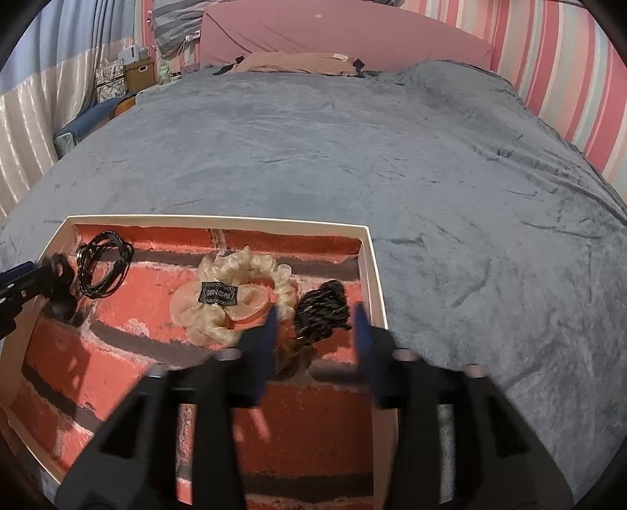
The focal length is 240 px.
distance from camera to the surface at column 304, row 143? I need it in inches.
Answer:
13.8 inches.
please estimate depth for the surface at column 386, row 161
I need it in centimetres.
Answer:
33.5 centimetres.
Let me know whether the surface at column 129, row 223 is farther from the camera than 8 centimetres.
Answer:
Yes.
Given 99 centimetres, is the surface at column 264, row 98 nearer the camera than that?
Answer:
Yes.
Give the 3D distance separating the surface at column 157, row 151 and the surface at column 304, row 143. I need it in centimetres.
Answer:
26.1 centimetres.
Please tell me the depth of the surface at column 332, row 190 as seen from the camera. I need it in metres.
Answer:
0.268 metres.
